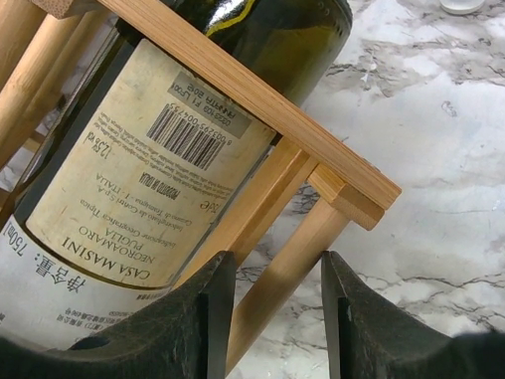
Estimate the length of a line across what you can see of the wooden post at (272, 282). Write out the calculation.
Actual size ~ 1.2 cm
Opposite edges: (261, 274), (289, 296)
Apparent size = sqrt((289 - 261)**2 + (296 - 274)**2) = 36 px
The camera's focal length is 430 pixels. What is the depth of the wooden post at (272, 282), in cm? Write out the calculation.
Distance from the camera = focal length * actual size / apparent size = 430 * 1.2 / 36 = 14.3 cm
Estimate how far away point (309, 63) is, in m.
0.143
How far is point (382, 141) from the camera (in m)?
0.296
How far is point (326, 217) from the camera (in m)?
0.140
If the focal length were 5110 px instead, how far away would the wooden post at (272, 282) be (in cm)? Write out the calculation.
Distance from the camera = focal length * actual size / apparent size = 5110 * 1.2 / 36 = 170.3 cm
